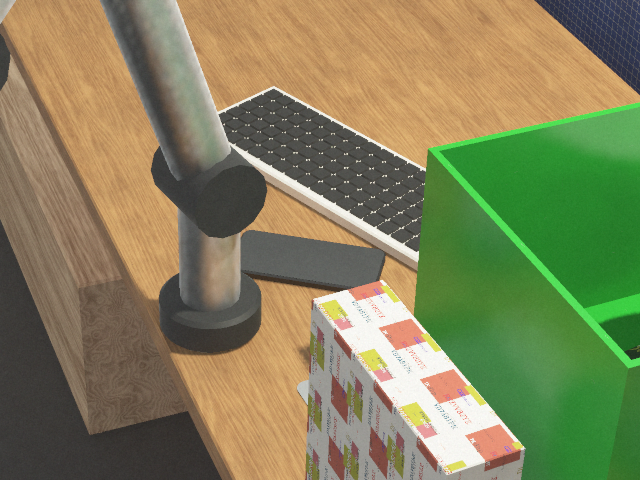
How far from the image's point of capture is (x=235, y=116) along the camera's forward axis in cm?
169.0

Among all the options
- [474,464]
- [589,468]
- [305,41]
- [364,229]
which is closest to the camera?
[474,464]

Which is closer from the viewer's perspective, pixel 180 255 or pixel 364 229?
pixel 180 255

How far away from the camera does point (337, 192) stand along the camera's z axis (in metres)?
1.574

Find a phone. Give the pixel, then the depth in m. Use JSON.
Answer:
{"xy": [308, 261], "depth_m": 1.490}

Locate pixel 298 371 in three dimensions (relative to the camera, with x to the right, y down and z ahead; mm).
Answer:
(-19, 118, 1370)

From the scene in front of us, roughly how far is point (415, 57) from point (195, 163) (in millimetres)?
629

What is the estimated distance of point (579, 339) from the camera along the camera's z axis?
110.0 cm

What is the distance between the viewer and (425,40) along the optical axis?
1.881m

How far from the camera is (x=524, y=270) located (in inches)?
45.47

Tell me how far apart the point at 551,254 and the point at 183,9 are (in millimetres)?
726

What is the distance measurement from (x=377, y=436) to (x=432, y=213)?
1.235 feet

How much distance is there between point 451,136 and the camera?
1.701m

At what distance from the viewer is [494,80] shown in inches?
71.10

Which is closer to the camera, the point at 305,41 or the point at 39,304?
the point at 305,41

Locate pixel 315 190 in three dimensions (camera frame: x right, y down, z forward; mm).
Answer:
(-5, -51, 1576)

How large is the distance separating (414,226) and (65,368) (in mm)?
1222

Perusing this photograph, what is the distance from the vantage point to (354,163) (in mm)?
1619
